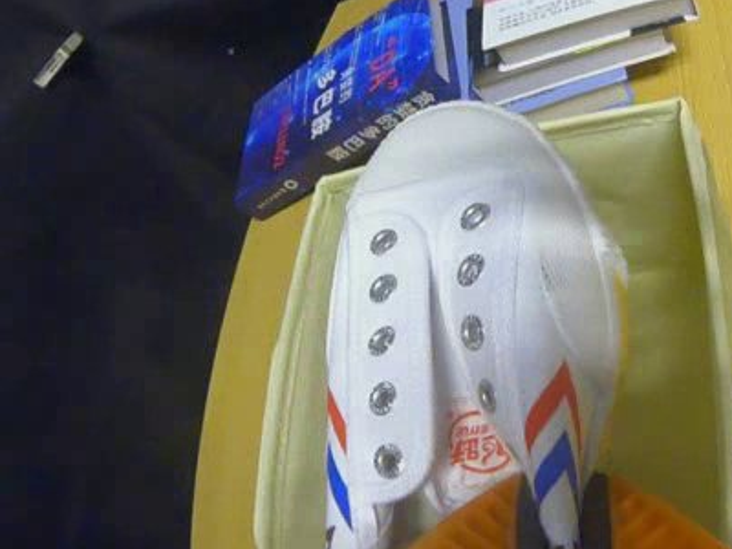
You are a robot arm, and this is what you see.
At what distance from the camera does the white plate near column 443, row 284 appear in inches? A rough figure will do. Not visible
